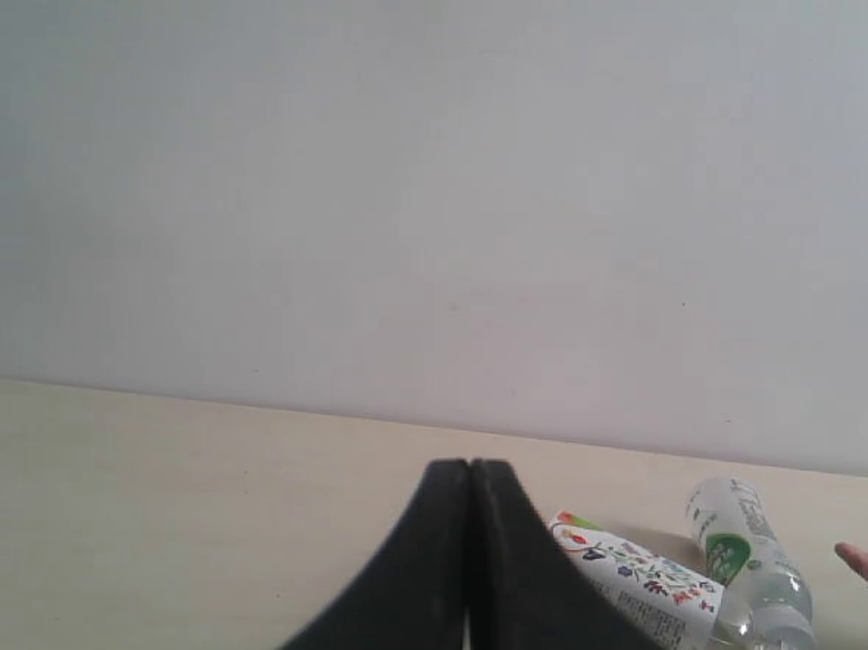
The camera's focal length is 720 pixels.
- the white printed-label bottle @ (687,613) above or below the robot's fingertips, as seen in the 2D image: below
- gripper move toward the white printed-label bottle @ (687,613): 4.9 inches right / 9.2 inches down / 9.2 inches forward
